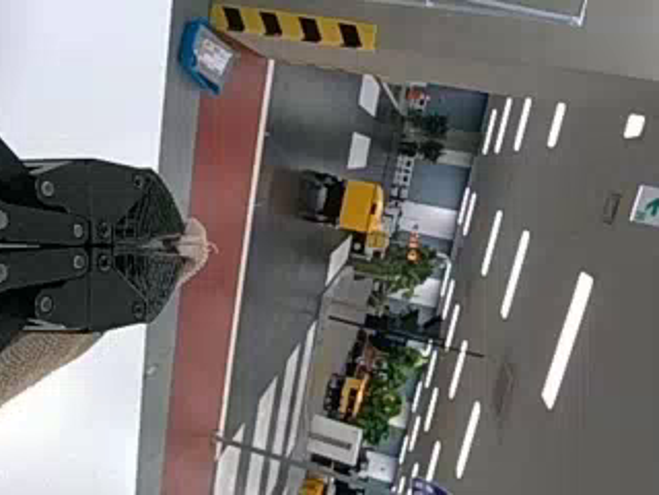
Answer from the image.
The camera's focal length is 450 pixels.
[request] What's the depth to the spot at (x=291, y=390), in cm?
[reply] Close to 593.6 centimetres.
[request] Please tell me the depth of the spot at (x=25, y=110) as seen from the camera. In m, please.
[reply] About 0.401 metres.
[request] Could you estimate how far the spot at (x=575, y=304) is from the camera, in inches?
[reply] The spot at (x=575, y=304) sits about 152.3 inches away.
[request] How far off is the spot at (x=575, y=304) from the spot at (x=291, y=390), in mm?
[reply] Around 3649 millimetres.
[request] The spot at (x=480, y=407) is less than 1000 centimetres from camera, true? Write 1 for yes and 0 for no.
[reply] 1
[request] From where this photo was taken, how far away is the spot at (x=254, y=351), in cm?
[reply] Looks like 403.8 centimetres.
